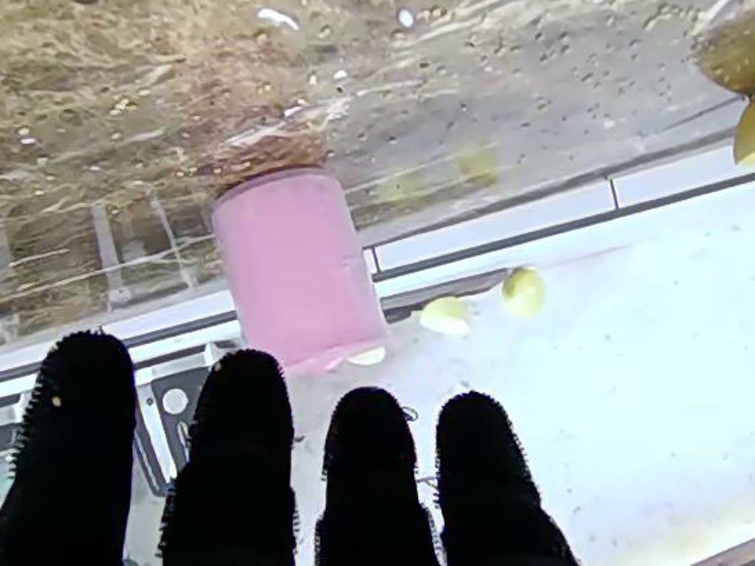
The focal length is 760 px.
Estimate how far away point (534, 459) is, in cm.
67.7
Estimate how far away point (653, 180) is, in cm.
70.8
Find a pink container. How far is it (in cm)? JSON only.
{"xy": [285, 229], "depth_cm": 30.6}
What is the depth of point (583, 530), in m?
0.671
